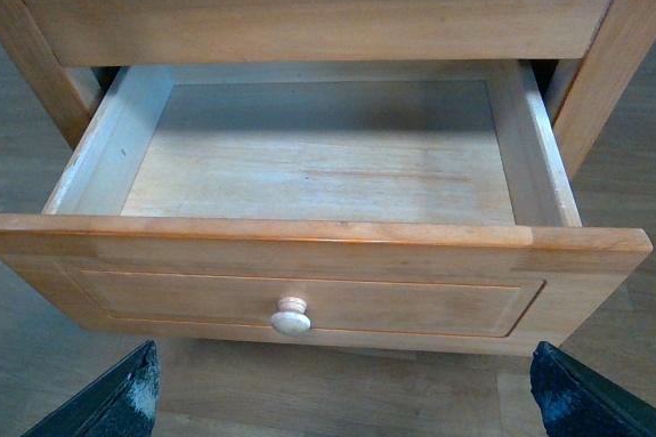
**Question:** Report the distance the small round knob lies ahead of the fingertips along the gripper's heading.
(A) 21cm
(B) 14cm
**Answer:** (B)

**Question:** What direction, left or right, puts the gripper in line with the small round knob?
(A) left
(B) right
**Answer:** (A)

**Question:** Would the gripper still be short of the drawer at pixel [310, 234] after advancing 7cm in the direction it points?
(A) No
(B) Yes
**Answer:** (B)

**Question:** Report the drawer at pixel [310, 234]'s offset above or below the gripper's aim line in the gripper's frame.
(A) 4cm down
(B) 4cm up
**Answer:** (A)

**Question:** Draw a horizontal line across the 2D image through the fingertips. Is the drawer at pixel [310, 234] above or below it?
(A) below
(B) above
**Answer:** (B)

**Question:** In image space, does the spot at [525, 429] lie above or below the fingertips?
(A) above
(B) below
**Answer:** (B)

